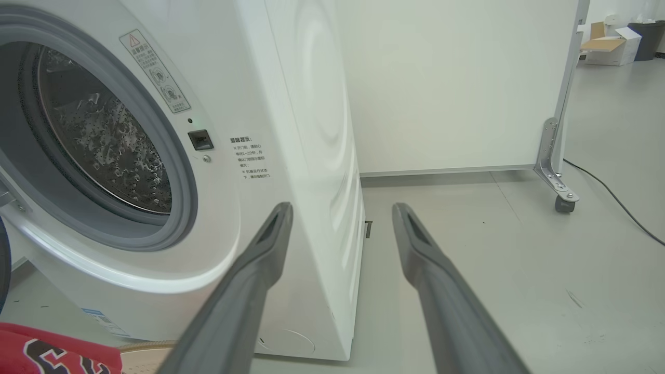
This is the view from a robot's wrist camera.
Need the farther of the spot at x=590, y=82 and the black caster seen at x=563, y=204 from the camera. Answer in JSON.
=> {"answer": "spot at x=590, y=82"}
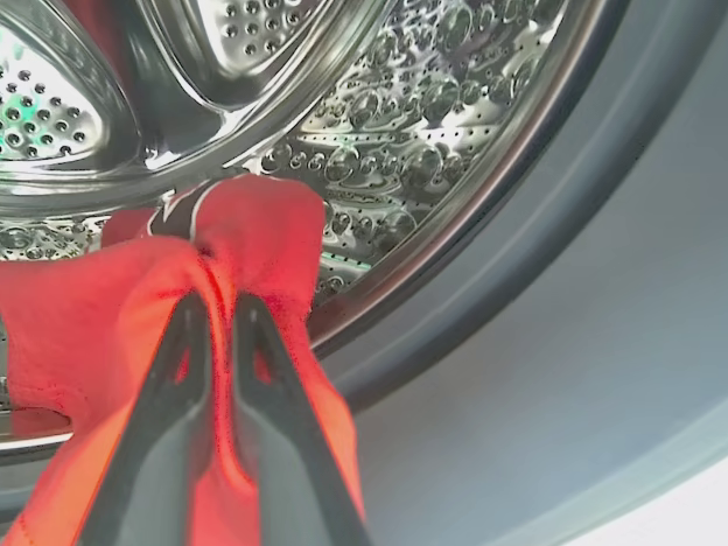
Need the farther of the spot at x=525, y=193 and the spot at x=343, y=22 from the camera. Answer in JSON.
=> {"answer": "spot at x=343, y=22"}
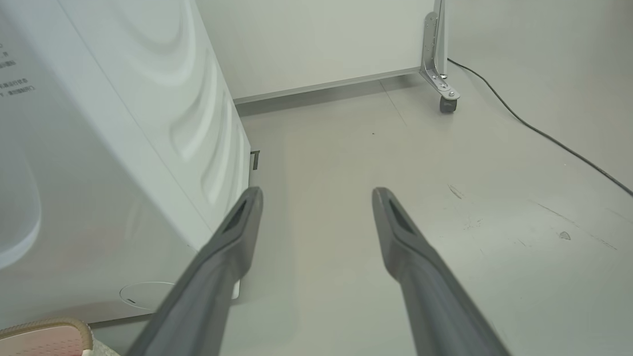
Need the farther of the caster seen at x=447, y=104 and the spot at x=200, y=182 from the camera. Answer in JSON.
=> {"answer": "caster seen at x=447, y=104"}
